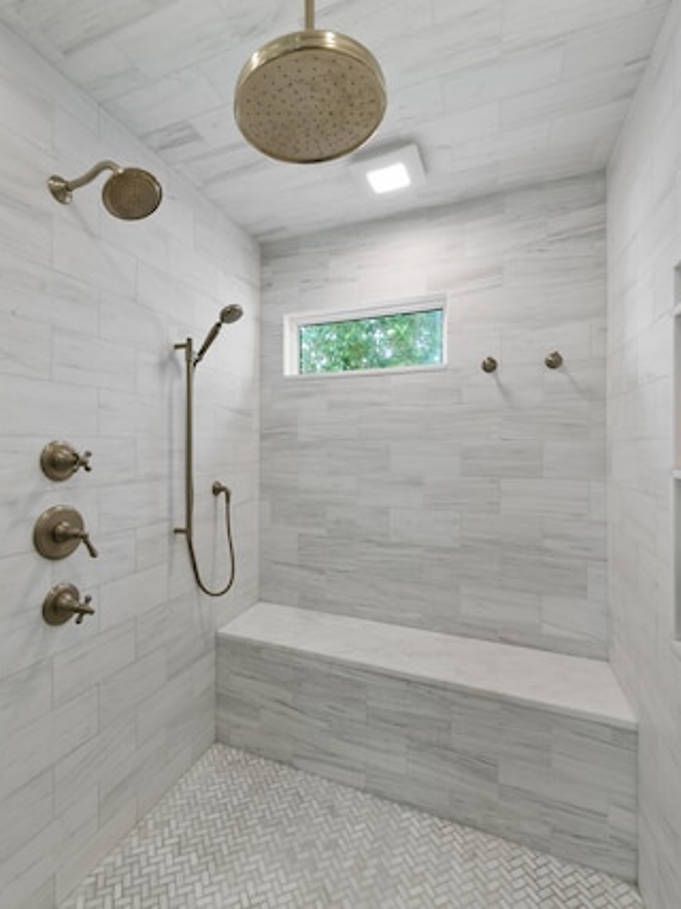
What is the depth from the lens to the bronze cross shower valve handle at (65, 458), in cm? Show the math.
Edges: (38, 461), (90, 461)
Real size across the line of sight ≈ 14.1 cm
Apparent size = 90 - 38 = 52 px
Focal length ≈ 460 px
Depth = focal length * real size / apparent size = 460 * 14.1 / 52 = 124.7 cm
